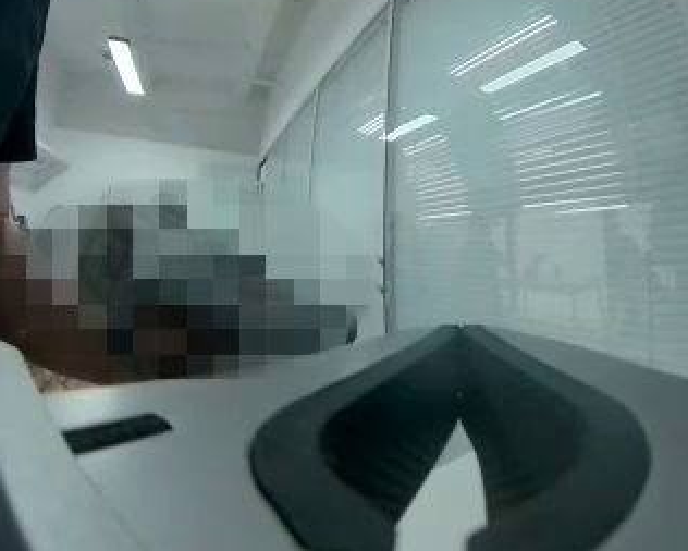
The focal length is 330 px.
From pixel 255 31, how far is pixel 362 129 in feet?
7.143

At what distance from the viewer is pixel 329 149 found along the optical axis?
172.6 centimetres

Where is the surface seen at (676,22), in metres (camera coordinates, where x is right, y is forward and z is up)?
(0.529, 0.238, 0.387)

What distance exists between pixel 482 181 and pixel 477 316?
344 mm

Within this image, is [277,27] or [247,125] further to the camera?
[247,125]

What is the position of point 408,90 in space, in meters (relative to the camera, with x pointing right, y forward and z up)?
(0.194, 0.992, 0.628)

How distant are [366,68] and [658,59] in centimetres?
122.3

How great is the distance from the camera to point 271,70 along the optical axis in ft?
11.383

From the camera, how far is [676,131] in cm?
30.4

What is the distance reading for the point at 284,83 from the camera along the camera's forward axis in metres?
2.987

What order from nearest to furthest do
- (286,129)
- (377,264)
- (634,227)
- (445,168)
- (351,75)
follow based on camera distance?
1. (634,227)
2. (445,168)
3. (377,264)
4. (351,75)
5. (286,129)

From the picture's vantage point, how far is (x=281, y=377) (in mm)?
89

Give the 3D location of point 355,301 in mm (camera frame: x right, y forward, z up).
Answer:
(48, 1430, -109)

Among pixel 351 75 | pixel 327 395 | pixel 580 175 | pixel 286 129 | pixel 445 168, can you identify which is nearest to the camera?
pixel 327 395

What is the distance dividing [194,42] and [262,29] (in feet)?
3.375

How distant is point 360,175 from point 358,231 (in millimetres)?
240

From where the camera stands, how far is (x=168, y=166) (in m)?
4.318

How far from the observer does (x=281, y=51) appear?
299.3cm

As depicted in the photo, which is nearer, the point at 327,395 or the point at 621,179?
the point at 327,395

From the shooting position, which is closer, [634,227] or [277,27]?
[634,227]

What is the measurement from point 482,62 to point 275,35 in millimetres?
2880

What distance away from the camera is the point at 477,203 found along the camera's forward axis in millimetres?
751

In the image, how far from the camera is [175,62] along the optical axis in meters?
3.389
